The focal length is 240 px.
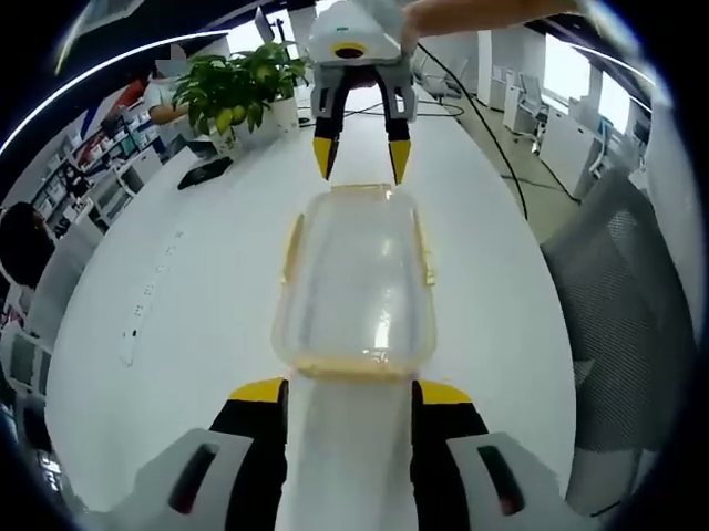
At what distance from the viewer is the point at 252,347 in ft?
0.71

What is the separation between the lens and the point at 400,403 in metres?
0.17

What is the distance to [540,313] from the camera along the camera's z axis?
0.20 metres

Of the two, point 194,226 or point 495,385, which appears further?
point 194,226

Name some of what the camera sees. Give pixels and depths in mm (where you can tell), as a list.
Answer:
- potted plant (237, 94): 379 mm
- white table (188, 332): 233 mm
- clear plastic container (355, 282)
- grey mesh chair (620, 299)

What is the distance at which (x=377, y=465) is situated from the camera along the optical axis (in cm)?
14.3

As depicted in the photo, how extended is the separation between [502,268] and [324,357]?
224 millimetres

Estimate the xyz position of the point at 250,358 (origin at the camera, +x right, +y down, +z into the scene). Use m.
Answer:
(-0.101, 0.085, 0.210)

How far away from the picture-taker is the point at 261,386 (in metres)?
0.10

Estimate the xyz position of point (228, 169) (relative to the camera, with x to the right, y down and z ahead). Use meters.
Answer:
(-0.301, -0.258, 0.480)

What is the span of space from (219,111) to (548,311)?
70.3 cm

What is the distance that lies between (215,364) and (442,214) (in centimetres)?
33.8

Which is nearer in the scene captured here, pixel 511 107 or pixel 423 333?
pixel 423 333

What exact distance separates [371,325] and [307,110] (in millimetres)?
850

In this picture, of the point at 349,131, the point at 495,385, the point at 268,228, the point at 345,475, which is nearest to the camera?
the point at 345,475

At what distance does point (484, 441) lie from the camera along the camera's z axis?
4.9cm

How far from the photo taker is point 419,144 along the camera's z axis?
17.10 inches

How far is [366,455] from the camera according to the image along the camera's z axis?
15.0 cm
